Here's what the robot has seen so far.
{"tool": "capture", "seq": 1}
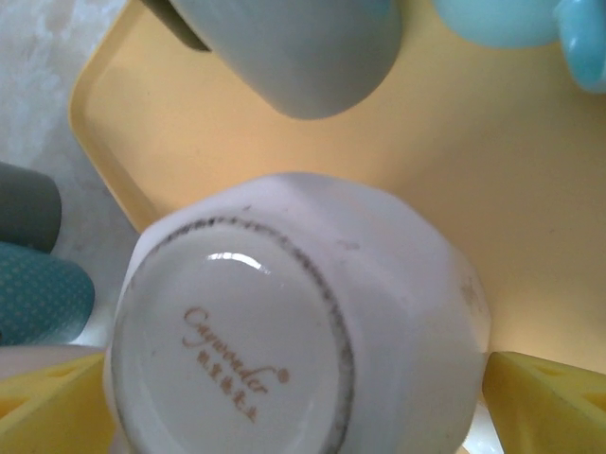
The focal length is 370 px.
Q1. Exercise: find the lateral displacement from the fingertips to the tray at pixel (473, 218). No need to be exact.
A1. 67 millimeters to the right.

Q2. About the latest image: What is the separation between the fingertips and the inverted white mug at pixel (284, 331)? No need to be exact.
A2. Approximately 39 millimeters.

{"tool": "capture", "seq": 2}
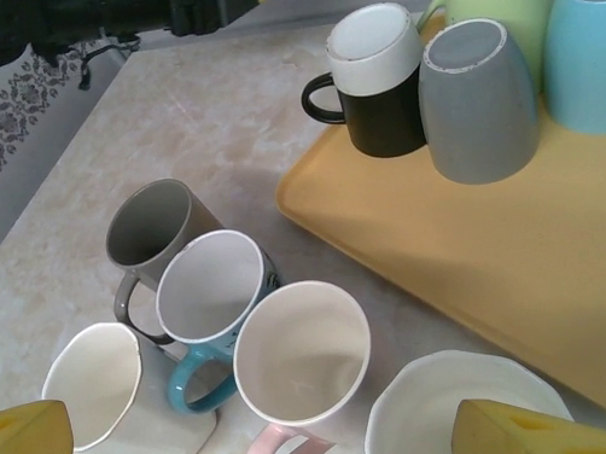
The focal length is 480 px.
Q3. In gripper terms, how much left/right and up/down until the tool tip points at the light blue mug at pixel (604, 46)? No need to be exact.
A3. Slide 214 millimeters to the right and 56 millimeters up.

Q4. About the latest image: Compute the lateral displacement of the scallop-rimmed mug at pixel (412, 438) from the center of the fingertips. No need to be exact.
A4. Estimate: 69 millimeters to the right.

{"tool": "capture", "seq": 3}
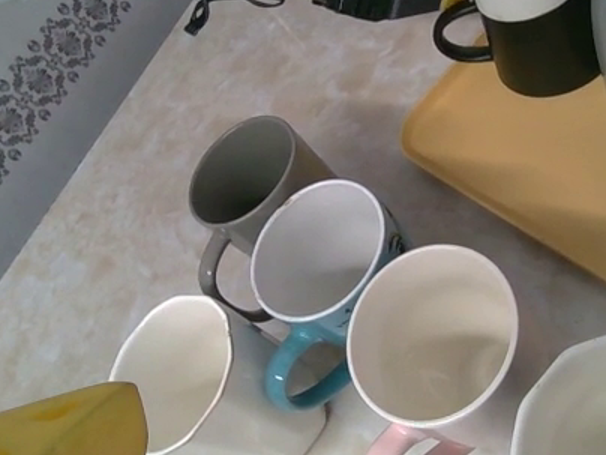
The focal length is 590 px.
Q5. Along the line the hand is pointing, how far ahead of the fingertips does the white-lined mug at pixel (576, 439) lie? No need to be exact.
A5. Still 83 millimeters.

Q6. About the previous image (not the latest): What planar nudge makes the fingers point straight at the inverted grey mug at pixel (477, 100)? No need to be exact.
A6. About 144 millimeters to the right and 22 millimeters up.

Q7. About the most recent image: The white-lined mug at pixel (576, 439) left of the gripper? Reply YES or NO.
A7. NO

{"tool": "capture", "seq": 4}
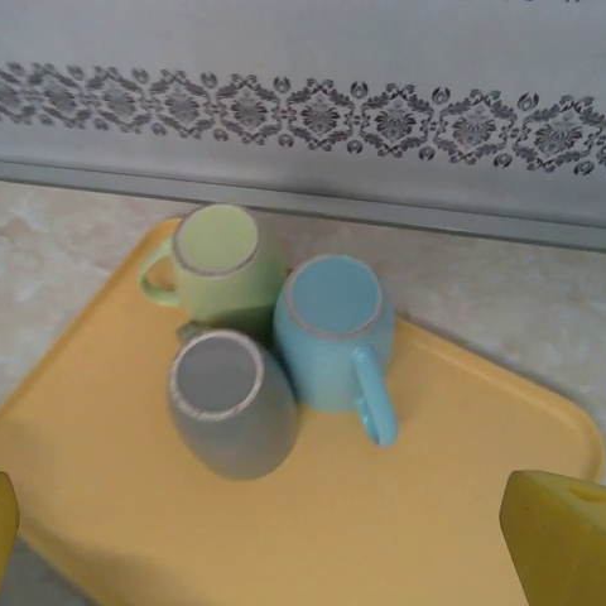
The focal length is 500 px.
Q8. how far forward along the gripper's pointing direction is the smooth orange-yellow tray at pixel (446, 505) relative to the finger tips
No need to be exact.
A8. Around 162 millimeters to go.

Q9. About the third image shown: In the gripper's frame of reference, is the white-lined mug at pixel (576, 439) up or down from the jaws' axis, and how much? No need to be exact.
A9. Moving 102 millimeters down aligns it.

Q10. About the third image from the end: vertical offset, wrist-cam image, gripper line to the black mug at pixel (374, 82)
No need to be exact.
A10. Offset is 25 millimeters up.

